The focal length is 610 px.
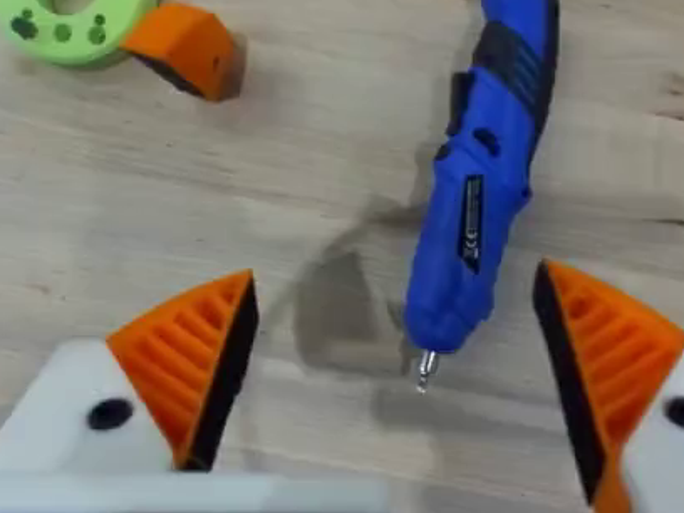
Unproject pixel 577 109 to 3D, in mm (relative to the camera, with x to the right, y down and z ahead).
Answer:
(138, -86, 350)

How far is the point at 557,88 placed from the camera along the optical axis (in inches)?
13.79

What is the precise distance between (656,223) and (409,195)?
14.6 centimetres

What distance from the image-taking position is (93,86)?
367 millimetres

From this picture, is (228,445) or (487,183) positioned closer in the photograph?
(487,183)

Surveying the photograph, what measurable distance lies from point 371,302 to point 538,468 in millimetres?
140

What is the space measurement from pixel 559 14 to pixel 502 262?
14.0 centimetres

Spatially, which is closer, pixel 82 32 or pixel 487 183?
pixel 487 183

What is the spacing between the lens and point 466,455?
1.183ft

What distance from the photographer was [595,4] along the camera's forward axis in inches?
13.67

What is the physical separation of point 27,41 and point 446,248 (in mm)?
257

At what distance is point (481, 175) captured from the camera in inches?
12.30

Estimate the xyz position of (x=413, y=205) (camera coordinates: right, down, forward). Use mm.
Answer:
(42, -30, 358)

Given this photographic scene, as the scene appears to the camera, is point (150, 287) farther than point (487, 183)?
Yes

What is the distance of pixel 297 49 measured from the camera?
35.9 cm

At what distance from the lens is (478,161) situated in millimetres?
314

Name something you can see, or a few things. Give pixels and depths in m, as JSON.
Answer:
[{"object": "blue screwdriver", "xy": [475, 196], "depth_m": 0.312}]

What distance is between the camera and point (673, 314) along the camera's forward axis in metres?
0.351
